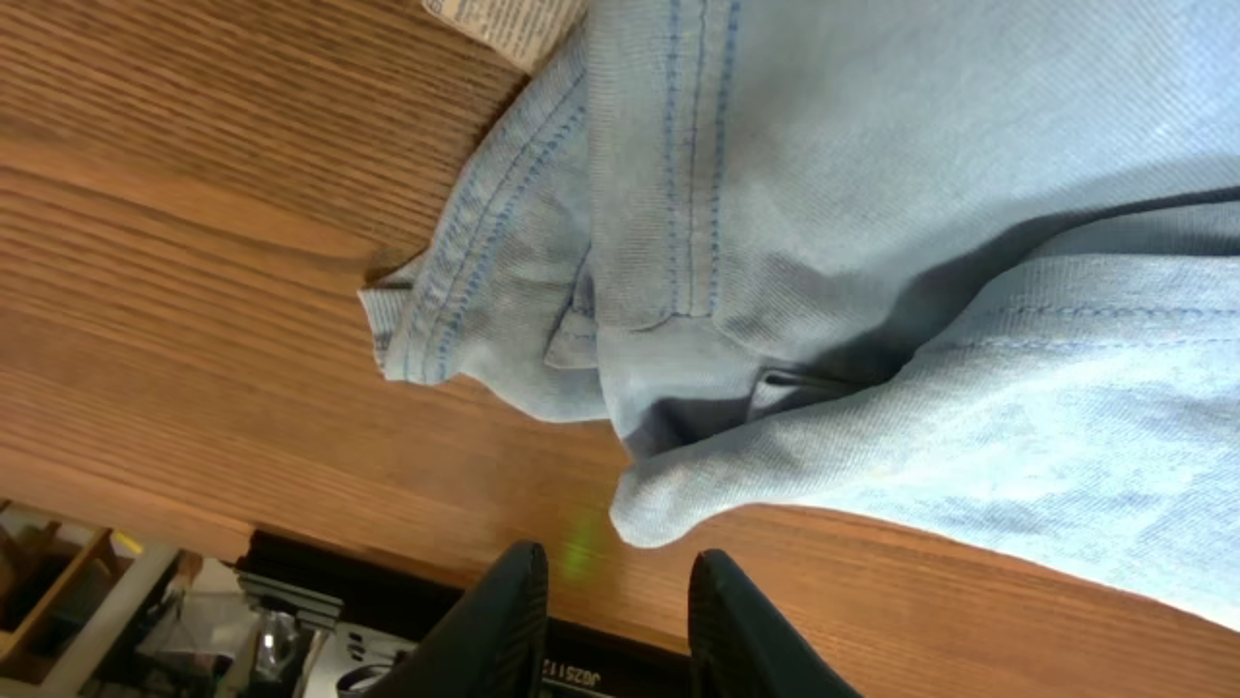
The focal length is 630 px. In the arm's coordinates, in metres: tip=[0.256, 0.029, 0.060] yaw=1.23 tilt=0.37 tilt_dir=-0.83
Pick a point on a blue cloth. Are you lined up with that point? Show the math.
Blue cloth: pixel (837, 235)
Where the gripper would land: (669, 311)
Error right in the image: about 0.031 m
Error up in the image: about 0.021 m
Image right, in the arm's axes = (cos(yaw), sin(yaw)) = (cos(1.23), sin(1.23)) = (0.334, 0.942)
Image up, in the arm's axes = (-sin(yaw), cos(yaw)) = (-0.942, 0.334)
Move = error right * image right + error up * image up = 0.031 * (0.334, 0.942) + 0.021 * (-0.942, 0.334) = (-0.009, 0.036) m
Target = tip + move = (0.256, 0.029) + (-0.009, 0.036) = (0.247, 0.065) m
Length of the move = sqrt((-0.009)^2 + 0.036^2) = 0.037 m
Lined up (within 0.02 m)? 0.037 >= 0.02, so no
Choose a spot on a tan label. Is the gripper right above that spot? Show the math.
Tan label: pixel (518, 28)
Where the gripper would land: (669, 311)
Error right in the image: about -0.031 m
Error up in the image: about 0.054 m
Image right, in the arm's axes = (cos(yaw), sin(yaw)) = (cos(1.23), sin(1.23)) = (0.334, 0.942)
Image up, in the arm's axes = (-sin(yaw), cos(yaw)) = (-0.942, 0.334)
Move = error right * image right + error up * image up = -0.031 * (0.334, 0.942) + 0.054 * (-0.942, 0.334) = (-0.061, -0.011) m
Target = tip + move = (0.256, 0.029) + (-0.061, -0.011) = (0.195, 0.018) m
Length of the move = sqrt((-0.061)^2 + (-0.011)^2) = 0.062 m
Lined up (within 0.02 m)? 0.062 >= 0.02, so no
